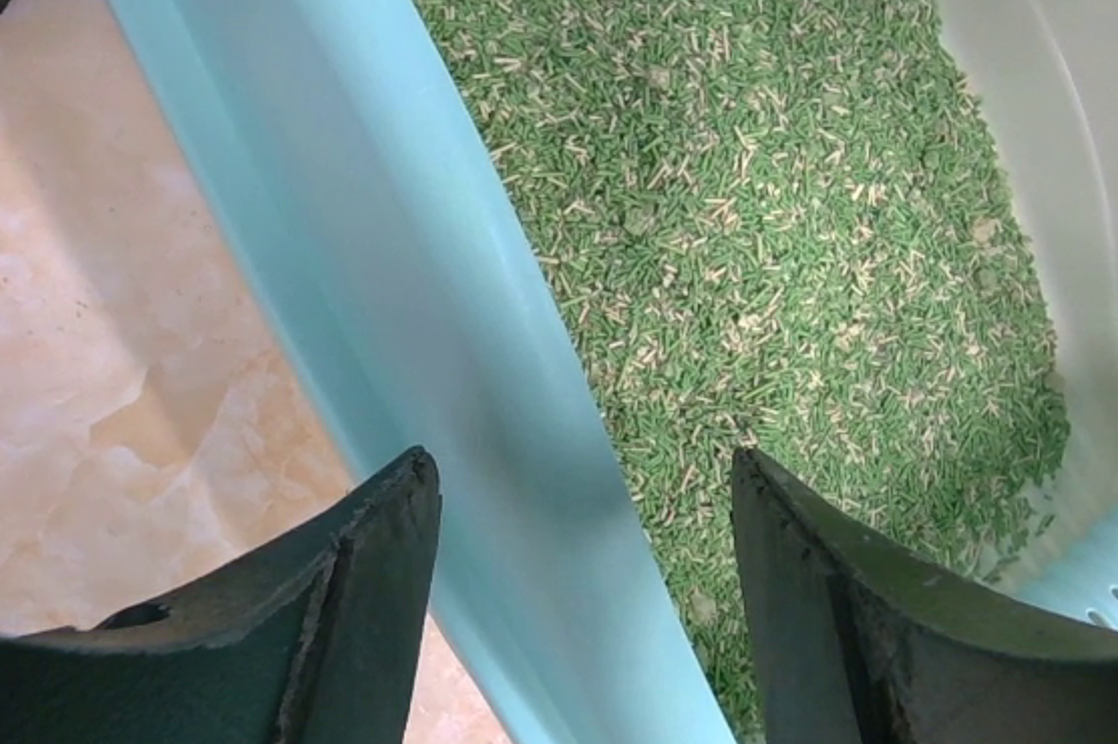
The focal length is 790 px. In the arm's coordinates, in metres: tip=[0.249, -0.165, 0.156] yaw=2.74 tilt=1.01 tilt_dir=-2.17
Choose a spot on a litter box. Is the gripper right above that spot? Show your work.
Litter box: at (304, 91)
Where the gripper would land: (586, 470)
Error right in the image ≈ -0.053 m
Error up in the image ≈ 0.066 m
Image right, in the arm's axes = (cos(yaw), sin(yaw)) = (cos(2.74), sin(2.74)) = (-0.920, 0.391)
Image up, in the arm's axes = (-sin(yaw), cos(yaw)) = (-0.391, -0.920)
Move = error right × image right + error up × image up = -0.053 × (-0.920, 0.391) + 0.066 × (-0.391, -0.920) = (0.023, -0.081) m
Target = tip + move = (0.249, -0.165) + (0.023, -0.081) = (0.272, -0.246) m
Length of the move = √(0.023² + (-0.081)²) = 0.084 m
Lined up (within 0.02 m)? 0.084 ≥ 0.02, so no
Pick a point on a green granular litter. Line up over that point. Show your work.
Green granular litter: at (728, 121)
Where the gripper would land: (586, 470)
Error right in the image ≈ 0.089 m
Error up in the image ≈ 0.127 m
Image right, in the arm's axes = (cos(yaw), sin(yaw)) = (cos(2.74), sin(2.74)) = (-0.920, 0.391)
Image up, in the arm's axes = (-sin(yaw), cos(yaw)) = (-0.391, -0.920)
Move = error right × image right + error up × image up = 0.089 × (-0.920, 0.391) + 0.127 × (-0.391, -0.920) = (-0.132, -0.082) m
Target = tip + move = (0.249, -0.165) + (-0.132, -0.082) = (0.117, -0.247) m
Length of the move = √((-0.132)² + (-0.082)²) = 0.155 m
Lined up already (within 0.02 m)? 0.155 ≥ 0.02, so no
